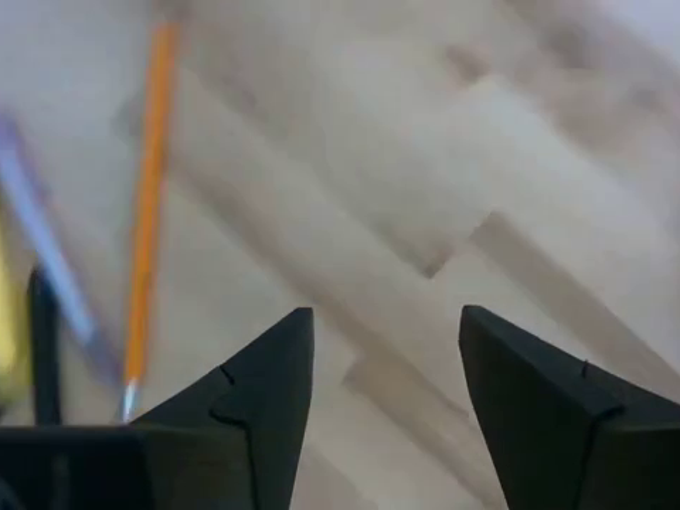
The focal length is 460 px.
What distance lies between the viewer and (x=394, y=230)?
20.7 centimetres

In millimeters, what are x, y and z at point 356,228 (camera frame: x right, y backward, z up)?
(7, -208, 12)

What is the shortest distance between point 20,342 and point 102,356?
3.5cm

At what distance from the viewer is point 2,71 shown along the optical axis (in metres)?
0.222

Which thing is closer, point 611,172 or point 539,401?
point 539,401

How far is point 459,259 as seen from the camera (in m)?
0.204

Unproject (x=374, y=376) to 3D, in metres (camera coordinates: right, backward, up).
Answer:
(0.015, -0.203, -0.053)

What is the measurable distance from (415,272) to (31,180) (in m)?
0.183

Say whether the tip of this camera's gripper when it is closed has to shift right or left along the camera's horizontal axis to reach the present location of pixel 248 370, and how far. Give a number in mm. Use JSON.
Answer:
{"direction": "left", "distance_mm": 28}

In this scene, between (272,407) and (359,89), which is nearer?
(272,407)

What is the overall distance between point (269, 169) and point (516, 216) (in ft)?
0.371

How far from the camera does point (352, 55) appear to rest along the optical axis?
214 millimetres

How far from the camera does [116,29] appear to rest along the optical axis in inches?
8.74

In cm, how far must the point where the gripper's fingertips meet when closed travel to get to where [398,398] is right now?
10.4

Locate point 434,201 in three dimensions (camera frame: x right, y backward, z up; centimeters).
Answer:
(4.2, -20.7, 2.4)

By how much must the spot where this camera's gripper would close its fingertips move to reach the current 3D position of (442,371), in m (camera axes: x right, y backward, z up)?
(0.031, -0.093, -0.033)

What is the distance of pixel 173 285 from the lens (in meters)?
0.215

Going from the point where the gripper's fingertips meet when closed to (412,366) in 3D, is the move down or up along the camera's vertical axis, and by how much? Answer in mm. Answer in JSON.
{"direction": "down", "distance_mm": 30}

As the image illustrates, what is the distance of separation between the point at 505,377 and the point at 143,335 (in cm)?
17.5

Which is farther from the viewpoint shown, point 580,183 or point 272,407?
point 580,183

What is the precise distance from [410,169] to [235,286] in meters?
0.095

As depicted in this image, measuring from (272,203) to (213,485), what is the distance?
0.172 metres

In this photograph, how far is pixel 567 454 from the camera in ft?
0.211

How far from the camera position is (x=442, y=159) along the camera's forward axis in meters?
0.208

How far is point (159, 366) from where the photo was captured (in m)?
0.211
